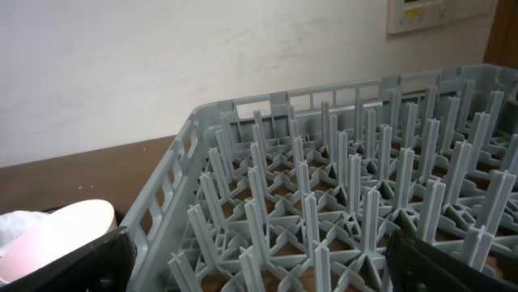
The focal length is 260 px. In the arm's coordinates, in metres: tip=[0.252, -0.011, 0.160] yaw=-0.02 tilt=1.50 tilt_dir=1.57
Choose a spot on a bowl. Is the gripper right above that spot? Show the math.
Bowl: at (56, 238)
Spot straight below the gripper: below the picture
Gap right in the picture ≈ -0.302 m
Gap up in the picture ≈ 0.176 m
Picture right, in the arm's axes = (cos(yaw), sin(yaw)) = (cos(-0.02), sin(-0.02)) = (1.000, -0.020)
Picture up, in the arm's axes = (-sin(yaw), cos(yaw)) = (0.020, 1.000)
Move = gap right · picture right + gap up · picture up = -0.302 · (1.000, -0.020) + 0.176 · (0.020, 1.000) = (-0.298, 0.182) m
Target = tip + move = (0.252, -0.011) + (-0.298, 0.182) = (-0.046, 0.171) m
Distance to move = √((-0.298)² + 0.182²) = 0.349 m
Lined up (within 0.02 m)? 0.349 ≥ 0.02, so no
